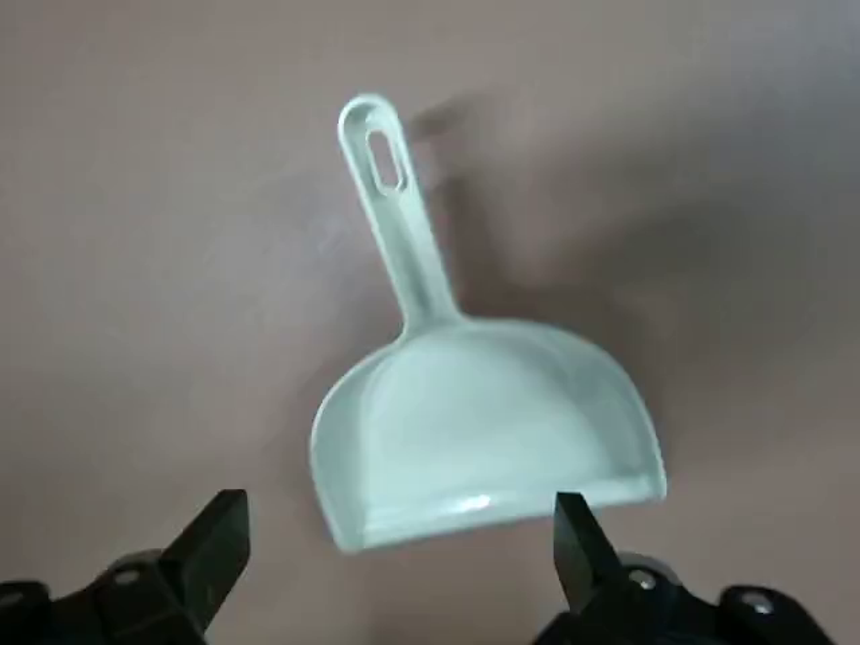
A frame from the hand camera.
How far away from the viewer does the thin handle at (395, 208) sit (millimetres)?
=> about 317 millimetres
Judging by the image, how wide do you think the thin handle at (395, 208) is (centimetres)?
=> about 3.4 centimetres
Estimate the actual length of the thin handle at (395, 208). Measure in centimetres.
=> about 14.6 centimetres
